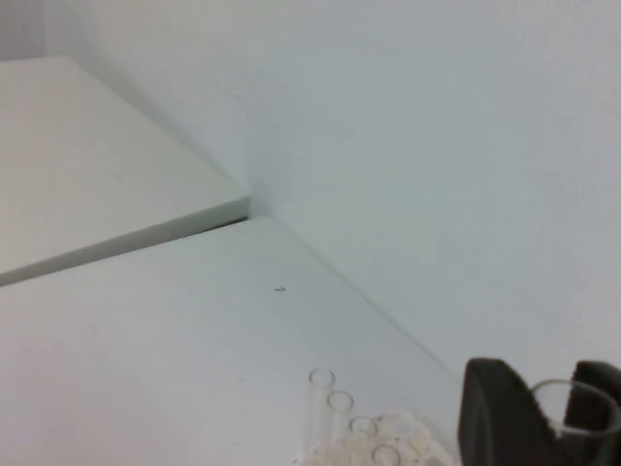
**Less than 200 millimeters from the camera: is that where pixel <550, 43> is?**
No

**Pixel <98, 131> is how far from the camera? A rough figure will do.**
About 804 millimeters

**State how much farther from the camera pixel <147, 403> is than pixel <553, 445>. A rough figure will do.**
About 392 millimeters

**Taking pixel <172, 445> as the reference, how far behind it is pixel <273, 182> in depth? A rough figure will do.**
About 235 millimeters

